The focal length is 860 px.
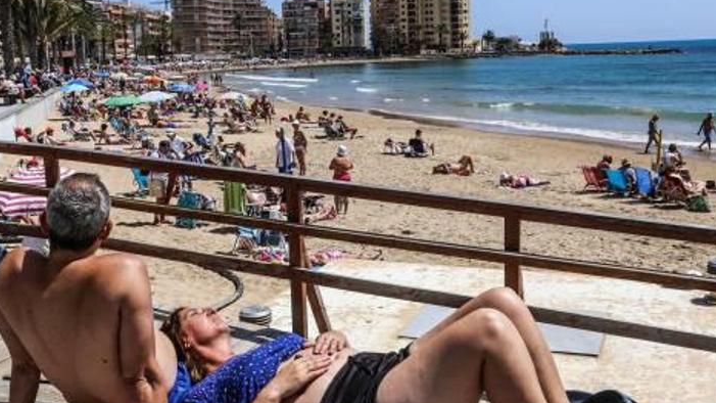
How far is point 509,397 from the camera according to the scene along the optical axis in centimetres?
220

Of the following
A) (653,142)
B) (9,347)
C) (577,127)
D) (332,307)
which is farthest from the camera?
(577,127)

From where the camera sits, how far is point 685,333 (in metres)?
3.13

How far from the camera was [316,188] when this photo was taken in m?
3.66

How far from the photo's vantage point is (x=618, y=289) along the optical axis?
723 cm

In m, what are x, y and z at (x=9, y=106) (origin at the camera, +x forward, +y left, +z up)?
(23.24, 9.36, 2.54)

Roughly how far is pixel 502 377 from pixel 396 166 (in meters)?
18.2

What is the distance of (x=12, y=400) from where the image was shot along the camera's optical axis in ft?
9.00

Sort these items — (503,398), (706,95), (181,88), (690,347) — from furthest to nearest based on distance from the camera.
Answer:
(706,95) > (181,88) > (690,347) > (503,398)

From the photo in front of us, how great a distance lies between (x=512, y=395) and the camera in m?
2.20

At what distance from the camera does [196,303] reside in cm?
762

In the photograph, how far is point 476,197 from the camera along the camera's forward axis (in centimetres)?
342

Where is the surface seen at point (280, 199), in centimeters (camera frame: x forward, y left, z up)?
(1312, 118, 2)

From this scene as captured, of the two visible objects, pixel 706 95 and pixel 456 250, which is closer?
pixel 456 250

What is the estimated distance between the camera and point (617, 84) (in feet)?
219

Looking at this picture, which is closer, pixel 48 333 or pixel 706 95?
pixel 48 333

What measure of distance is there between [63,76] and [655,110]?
101ft

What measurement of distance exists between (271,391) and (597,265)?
146cm

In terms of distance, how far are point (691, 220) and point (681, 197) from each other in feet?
3.27

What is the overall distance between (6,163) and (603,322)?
15599mm

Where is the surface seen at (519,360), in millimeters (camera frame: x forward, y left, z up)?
(2214, -413, -406)

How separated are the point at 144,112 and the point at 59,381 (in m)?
33.0

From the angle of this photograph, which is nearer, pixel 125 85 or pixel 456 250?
pixel 456 250
